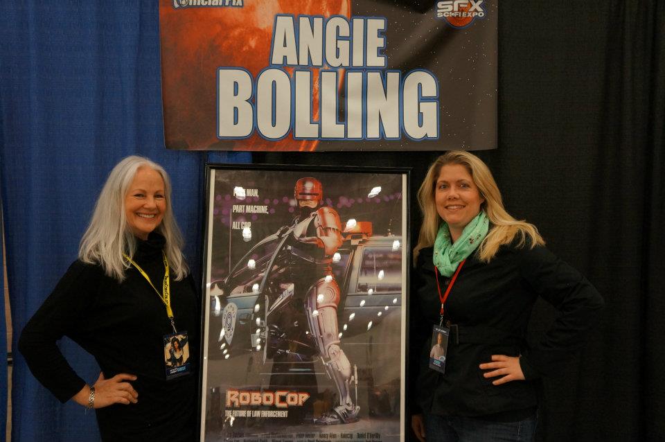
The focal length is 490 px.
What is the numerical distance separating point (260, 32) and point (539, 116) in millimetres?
1339

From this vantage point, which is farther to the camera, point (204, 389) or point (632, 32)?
point (632, 32)

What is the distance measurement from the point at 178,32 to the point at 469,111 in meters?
1.35

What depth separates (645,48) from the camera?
2248mm

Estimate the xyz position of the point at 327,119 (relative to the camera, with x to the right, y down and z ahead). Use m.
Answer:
(-0.02, -0.46, 2.21)

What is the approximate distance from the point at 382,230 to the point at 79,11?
1685 millimetres

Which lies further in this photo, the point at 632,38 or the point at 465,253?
the point at 632,38

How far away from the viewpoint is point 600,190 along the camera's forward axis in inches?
90.0

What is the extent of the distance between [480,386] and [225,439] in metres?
0.97

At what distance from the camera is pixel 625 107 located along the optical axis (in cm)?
223

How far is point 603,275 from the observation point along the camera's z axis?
227cm

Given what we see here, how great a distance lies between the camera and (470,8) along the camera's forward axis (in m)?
2.21

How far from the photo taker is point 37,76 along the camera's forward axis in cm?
221

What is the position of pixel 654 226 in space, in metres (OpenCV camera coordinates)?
(1.46, 0.03, 2.22)

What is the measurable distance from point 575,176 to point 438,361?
46.6 inches

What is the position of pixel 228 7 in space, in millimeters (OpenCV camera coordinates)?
(-467, -958, 2191)

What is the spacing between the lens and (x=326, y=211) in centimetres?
195

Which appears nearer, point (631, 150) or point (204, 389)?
point (204, 389)

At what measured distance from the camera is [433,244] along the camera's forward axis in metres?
1.87

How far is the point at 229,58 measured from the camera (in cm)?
219

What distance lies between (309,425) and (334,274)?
0.58m
